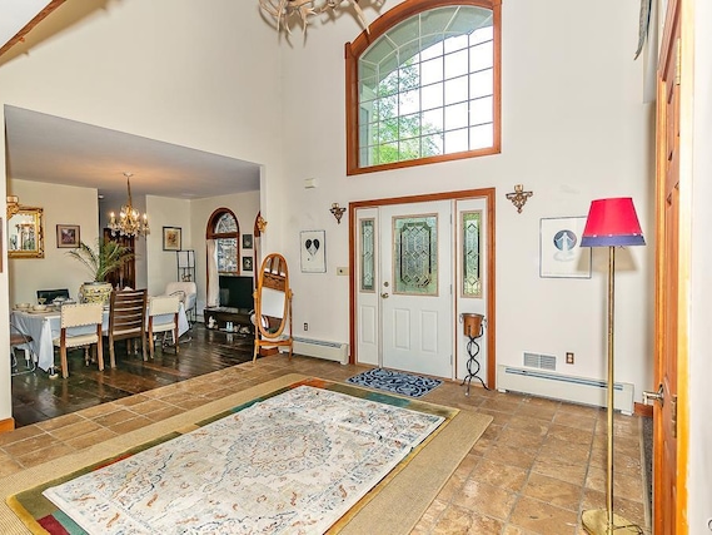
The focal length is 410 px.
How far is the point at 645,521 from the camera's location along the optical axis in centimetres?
223

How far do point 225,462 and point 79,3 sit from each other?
427 cm

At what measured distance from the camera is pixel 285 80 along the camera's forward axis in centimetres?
600

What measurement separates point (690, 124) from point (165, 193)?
8.76m

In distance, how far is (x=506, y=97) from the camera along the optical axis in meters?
4.30

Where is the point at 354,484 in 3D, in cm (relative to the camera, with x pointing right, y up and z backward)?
(-1, -133, -250)

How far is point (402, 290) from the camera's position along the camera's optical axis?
5065 mm

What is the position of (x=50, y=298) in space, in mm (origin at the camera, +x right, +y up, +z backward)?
(-5020, -516, -6638)

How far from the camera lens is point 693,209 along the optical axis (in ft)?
3.11

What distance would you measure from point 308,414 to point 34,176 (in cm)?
610

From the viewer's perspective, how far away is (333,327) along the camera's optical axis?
18.6 feet

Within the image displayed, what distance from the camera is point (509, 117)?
14.1ft

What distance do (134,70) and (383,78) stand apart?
292 centimetres

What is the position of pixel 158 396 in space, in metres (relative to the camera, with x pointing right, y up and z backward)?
(-2.03, -1.33, -4.16)

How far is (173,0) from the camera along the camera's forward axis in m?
4.63

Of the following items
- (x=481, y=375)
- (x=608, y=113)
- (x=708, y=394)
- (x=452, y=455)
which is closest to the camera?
(x=708, y=394)

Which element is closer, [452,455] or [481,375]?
[452,455]

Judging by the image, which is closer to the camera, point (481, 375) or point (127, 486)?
point (127, 486)

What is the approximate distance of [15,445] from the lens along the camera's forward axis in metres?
3.09

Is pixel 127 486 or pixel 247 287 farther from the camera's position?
pixel 247 287

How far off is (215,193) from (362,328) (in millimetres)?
4814

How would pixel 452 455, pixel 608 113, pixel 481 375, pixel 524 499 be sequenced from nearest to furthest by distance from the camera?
1. pixel 524 499
2. pixel 452 455
3. pixel 608 113
4. pixel 481 375

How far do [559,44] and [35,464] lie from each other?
564cm
